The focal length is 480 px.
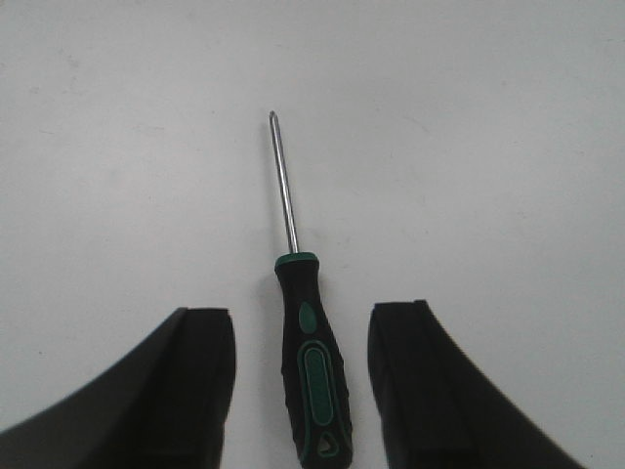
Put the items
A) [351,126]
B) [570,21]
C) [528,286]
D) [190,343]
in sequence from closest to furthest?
[190,343], [528,286], [351,126], [570,21]

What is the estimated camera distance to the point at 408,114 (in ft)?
1.135

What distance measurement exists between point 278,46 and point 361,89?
7.0 cm

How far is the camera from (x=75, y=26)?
348mm

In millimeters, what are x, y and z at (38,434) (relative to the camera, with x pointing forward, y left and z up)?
(64, 35, -29)

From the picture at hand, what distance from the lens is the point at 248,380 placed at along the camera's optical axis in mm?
272

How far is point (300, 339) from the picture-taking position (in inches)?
9.88

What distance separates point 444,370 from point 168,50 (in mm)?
323

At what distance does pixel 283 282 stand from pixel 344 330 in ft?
0.159

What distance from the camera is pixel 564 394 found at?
0.930ft

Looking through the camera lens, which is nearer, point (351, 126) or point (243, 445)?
point (243, 445)

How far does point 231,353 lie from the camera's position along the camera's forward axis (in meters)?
0.103

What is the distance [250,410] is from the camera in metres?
0.267

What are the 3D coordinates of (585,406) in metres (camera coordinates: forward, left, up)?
(0.282, -0.164, -0.112)

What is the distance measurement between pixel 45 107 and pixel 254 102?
13.8cm

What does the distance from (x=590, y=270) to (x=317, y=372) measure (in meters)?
0.196

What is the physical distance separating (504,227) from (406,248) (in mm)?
69

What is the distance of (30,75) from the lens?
330 mm

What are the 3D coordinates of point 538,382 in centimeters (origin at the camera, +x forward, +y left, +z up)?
(28.5, -13.8, -9.9)

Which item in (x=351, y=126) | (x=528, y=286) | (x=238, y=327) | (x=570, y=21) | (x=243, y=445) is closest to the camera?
(x=243, y=445)

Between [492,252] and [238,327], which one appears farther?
[492,252]

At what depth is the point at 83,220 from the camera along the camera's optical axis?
0.297 m

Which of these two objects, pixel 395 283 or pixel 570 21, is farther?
pixel 570 21
